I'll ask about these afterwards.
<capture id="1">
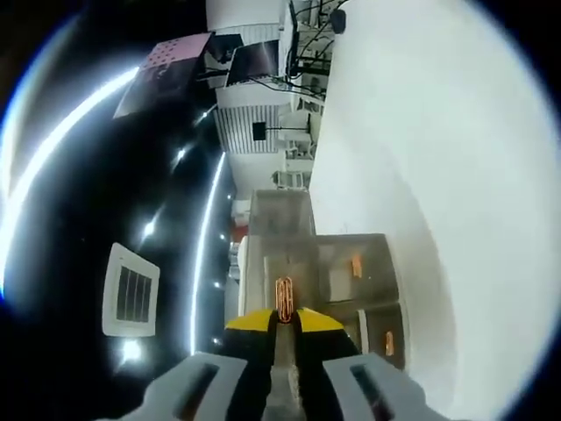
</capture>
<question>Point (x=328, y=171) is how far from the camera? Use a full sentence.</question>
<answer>The distance between the lens and point (x=328, y=171) is 0.61 m.</answer>
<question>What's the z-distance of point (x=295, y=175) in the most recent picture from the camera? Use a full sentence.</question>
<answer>Looking through the camera, point (x=295, y=175) in the most recent picture is about 3.90 m away.</answer>
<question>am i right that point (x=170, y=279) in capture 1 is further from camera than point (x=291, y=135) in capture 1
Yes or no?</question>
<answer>No</answer>
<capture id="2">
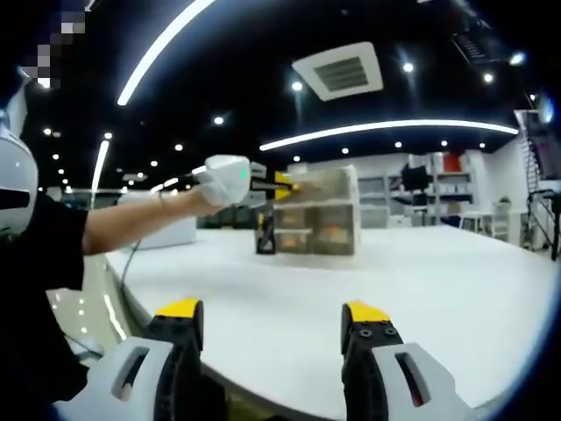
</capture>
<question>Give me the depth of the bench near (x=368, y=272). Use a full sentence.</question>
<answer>The range from the camera to the bench near (x=368, y=272) is 0.31 m.</answer>
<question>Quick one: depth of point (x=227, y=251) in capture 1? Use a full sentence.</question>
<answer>From where the picture was taken, point (x=227, y=251) in capture 1 is about 5.24 m away.</answer>
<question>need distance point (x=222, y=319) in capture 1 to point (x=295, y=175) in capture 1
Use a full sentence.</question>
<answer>Taking depth into account, point (x=222, y=319) in capture 1 and point (x=295, y=175) in capture 1 are 4.38 m apart.</answer>
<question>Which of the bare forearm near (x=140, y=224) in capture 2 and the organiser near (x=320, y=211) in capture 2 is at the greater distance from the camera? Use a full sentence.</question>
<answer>Of the two, the bare forearm near (x=140, y=224) in capture 2 and the organiser near (x=320, y=211) in capture 2, the farther is the organiser.</answer>
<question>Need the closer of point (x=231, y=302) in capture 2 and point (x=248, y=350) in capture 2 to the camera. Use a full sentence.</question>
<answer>Of point (x=231, y=302) in capture 2 and point (x=248, y=350) in capture 2, the lower depth value goes to point (x=248, y=350) in capture 2.</answer>
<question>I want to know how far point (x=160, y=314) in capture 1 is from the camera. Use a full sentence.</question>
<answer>In camera coordinates, point (x=160, y=314) in capture 1 has a depth of 2.16 m.</answer>
